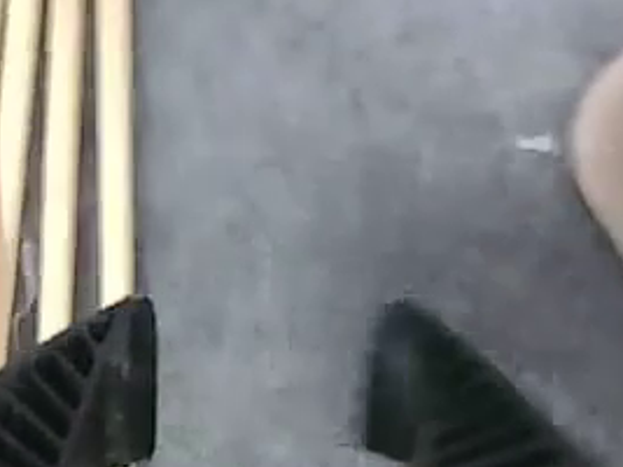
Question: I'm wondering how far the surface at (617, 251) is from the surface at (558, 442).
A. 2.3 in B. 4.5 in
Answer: B.

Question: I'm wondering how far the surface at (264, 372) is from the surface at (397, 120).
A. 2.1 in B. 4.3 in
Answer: A.

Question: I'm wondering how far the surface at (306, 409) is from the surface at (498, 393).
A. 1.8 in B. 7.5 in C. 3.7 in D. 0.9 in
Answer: C.

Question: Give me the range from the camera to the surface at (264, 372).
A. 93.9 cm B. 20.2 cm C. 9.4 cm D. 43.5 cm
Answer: B.

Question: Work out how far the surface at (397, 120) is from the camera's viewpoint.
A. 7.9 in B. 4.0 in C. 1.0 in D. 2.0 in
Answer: A.

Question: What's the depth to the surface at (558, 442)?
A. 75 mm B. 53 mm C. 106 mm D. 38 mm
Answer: C.

